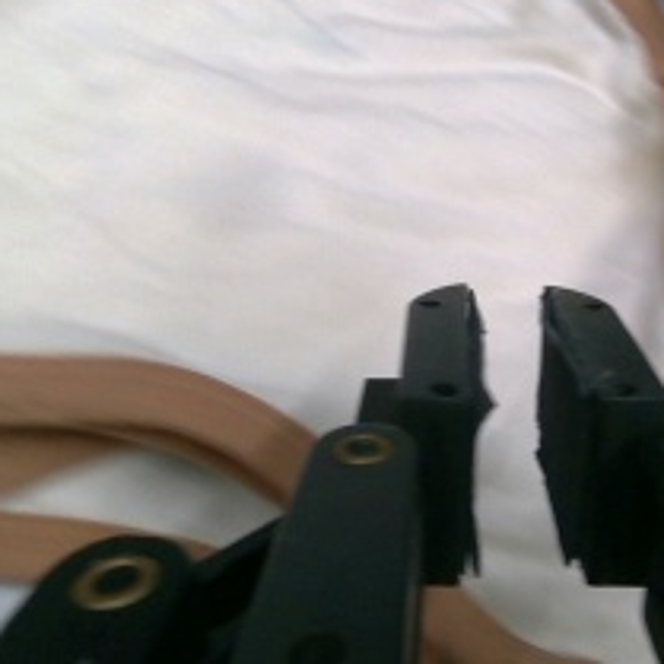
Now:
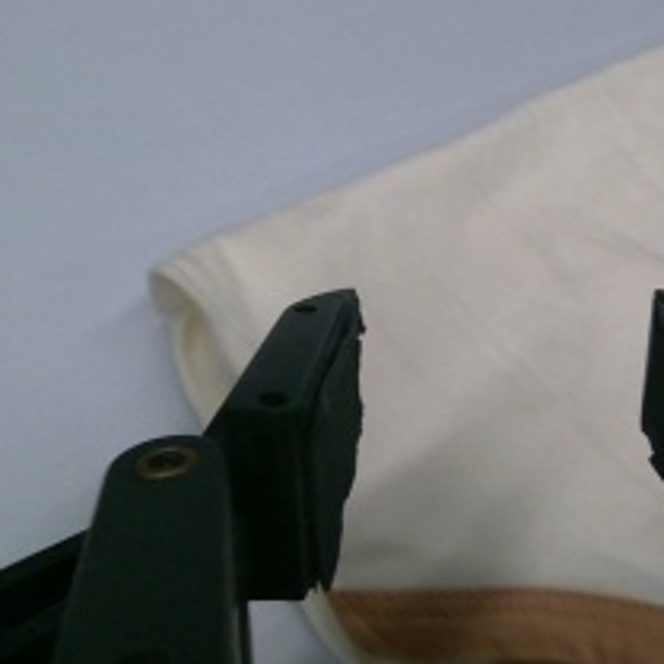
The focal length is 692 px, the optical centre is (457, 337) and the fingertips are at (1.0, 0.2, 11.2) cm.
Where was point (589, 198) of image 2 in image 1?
[135, 16]
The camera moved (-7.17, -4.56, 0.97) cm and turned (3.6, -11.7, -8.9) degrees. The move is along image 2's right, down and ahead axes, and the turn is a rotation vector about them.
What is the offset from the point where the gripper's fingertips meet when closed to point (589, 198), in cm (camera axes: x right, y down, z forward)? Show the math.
Same point in image 1: (135, 16)
Lens distortion: small
Corrected for the turn = (135, 16) rotated by (-3.6, 11.7, 8.9) degrees = (344, 54)
Disparity in x = 344 - 589 = -245 px
Pixels from centre = 344 - 457 = -113 px
Depth = (focal length * move right - pixels from centre * move ahead) / disparity = (692 * (-7.17) - (-113) * 0.97) / (-245) = (-4961.64 - (-109.61)) / (-245) = -4852.03 / (-245) = 19.8 cm
Right of the camera = (x - centre x) * depth / focal length = (589 - 457) * 19.8 / 692 = 3.8 cm
Down from the camera = (y - centre y) * depth / focal length = (198 - 337) * 19.8 / 692 = -4.0 cm
From the fingertips = (right, down, depth) - fingertips = (3.8, -4.0, 19.8) - (1.0, 0.2, 11.2) = (2.8, -4.2, 8.6) cm
Would closing now pinch that exact spot? no
